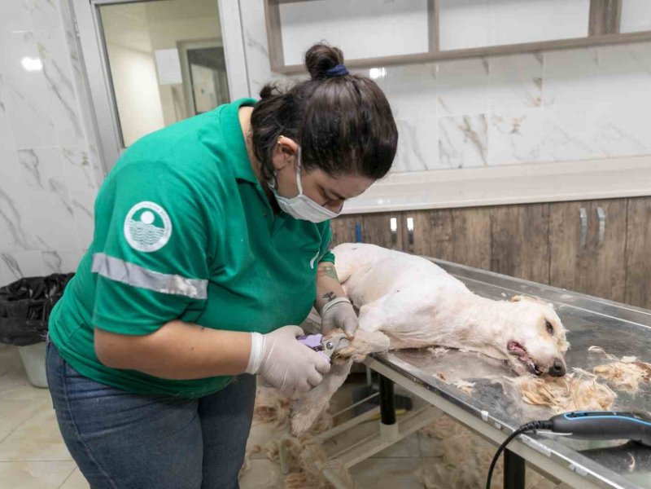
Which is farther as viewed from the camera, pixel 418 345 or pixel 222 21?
pixel 222 21

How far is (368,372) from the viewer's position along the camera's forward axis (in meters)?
2.43

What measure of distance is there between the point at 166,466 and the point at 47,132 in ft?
8.83

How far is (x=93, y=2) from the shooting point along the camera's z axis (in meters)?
2.92

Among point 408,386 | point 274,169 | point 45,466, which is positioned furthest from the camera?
point 45,466

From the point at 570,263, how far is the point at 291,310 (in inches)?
70.2

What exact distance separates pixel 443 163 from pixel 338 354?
213 centimetres

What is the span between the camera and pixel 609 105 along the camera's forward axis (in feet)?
9.11

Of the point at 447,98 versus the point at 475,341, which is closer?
the point at 475,341

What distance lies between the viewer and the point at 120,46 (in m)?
3.07

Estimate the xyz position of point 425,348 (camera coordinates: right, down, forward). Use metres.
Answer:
(0.29, 0.31, 1.37)

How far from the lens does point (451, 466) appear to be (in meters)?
1.90

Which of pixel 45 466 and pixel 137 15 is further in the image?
pixel 137 15

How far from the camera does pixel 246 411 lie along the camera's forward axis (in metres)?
1.26

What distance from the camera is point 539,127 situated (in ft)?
9.43

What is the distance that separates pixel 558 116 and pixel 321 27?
1.56m

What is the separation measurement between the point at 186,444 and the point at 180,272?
19.0 inches

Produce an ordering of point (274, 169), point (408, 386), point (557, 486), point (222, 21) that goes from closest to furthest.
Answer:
point (274, 169), point (408, 386), point (557, 486), point (222, 21)

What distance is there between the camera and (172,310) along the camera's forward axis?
787 millimetres

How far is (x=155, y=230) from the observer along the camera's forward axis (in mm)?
738

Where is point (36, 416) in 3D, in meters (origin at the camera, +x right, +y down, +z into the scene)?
(-1.51, 0.90, 2.45)

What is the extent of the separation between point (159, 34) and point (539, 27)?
7.66ft

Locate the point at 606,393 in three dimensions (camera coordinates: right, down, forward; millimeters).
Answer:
(641, 339, 1051)
